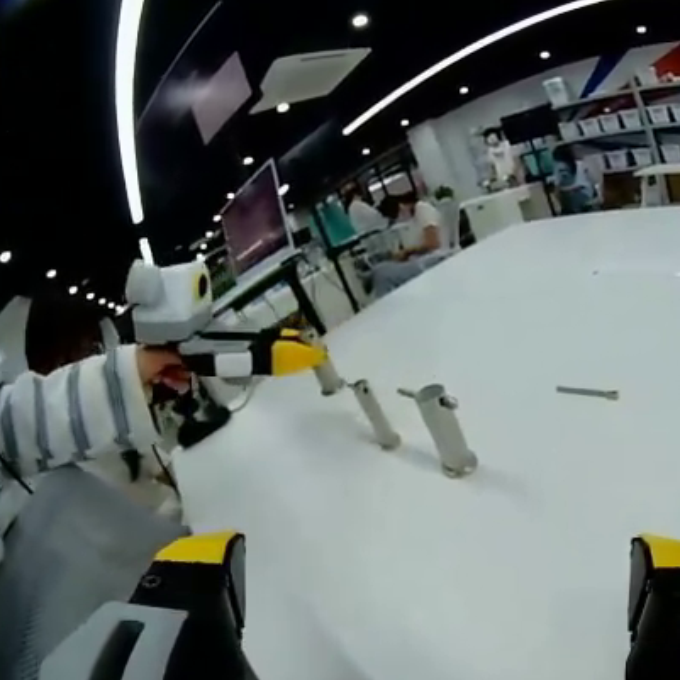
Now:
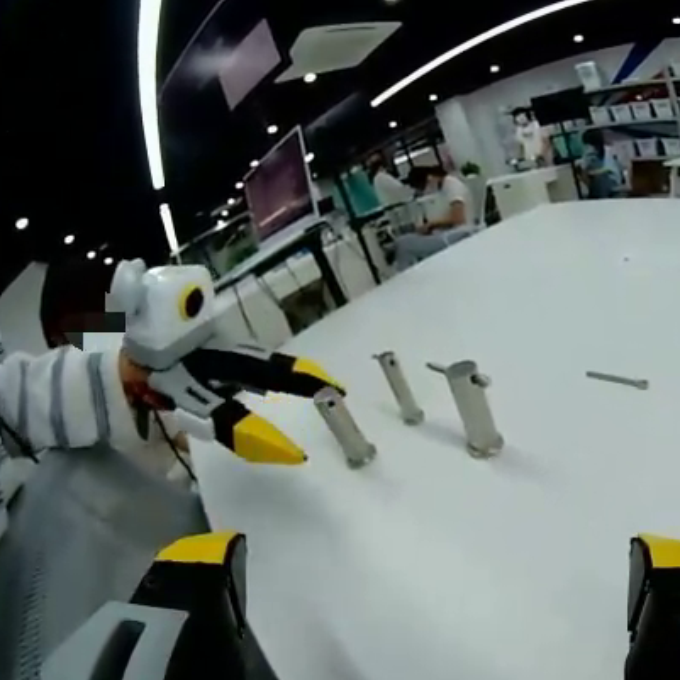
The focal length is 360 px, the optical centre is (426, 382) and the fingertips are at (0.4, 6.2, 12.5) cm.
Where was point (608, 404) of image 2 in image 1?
[580, 417]
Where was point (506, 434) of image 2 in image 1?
[478, 453]
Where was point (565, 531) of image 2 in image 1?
[543, 544]
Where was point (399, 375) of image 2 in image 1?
[373, 402]
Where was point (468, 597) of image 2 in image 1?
[450, 612]
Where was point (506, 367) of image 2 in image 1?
[477, 387]
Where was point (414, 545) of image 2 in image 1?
[395, 564]
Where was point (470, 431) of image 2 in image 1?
[443, 452]
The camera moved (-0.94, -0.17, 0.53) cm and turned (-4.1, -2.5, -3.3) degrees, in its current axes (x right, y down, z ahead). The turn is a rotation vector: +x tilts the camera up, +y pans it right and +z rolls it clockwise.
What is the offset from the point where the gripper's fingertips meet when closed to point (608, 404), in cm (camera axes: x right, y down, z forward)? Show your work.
Match in image 1: (580, 417)
Lens distortion: too large to triangulate
Estimated depth ≈ 23.4 cm
Right of the camera ≈ 13.0 cm
Down from the camera ≈ 1.6 cm
From the fingertips = (right, down, depth) - fingertips = (13.0, 1.6, 23.4) - (0.4, 6.2, 12.5) = (12.6, -4.6, 10.9) cm
Is that point where the fingertips would close? no
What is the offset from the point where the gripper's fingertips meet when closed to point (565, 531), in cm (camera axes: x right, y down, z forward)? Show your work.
Match in image 1: (543, 544)
Lens distortion: too large to triangulate
Estimated depth ≈ 16.9 cm
Right of the camera ≈ 7.4 cm
Down from the camera ≈ 7.9 cm
From the fingertips = (right, down, depth) - fingertips = (7.4, 7.9, 16.9) - (0.4, 6.2, 12.5) = (7.0, 1.7, 4.4) cm
Is that point where the fingertips would close? no
